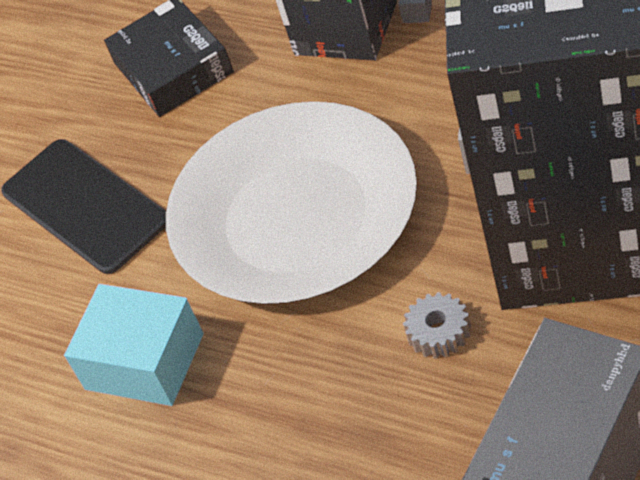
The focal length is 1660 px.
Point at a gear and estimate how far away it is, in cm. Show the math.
Pixel: (439, 335)
Endpoints: (406, 335), (468, 316)
Apparent size = sqrt((468 - 406)**2 + (335 - 316)**2) = 65 px
Actual size ~ 4.5 cm
Distance from the camera = focal length * actual size / apparent size = 1660 * 4.5 / 65 = 114.9 cm
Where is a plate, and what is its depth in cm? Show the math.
Pixel: (290, 202)
Endpoints: (177, 258), (404, 145)
Apparent size = sqrt((404 - 177)**2 + (258 - 145)**2) = 254 px
Actual size ~ 18.8 cm
Distance from the camera = focal length * actual size / apparent size = 1660 * 18.8 / 254 = 122.9 cm
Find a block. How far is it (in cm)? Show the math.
Pixel: (415, 10)
Endpoints: (400, 11), (430, 11)
Apparent size = 430 - 400 = 30 px
Actual size ~ 2.4 cm
Distance from the camera = focal length * actual size / apparent size = 1660 * 2.4 / 30 = 132.8 cm
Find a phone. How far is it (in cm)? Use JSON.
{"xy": [85, 206], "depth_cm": 129.2}
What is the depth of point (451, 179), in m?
1.240
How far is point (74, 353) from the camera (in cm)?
115.9
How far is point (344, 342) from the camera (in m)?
1.170
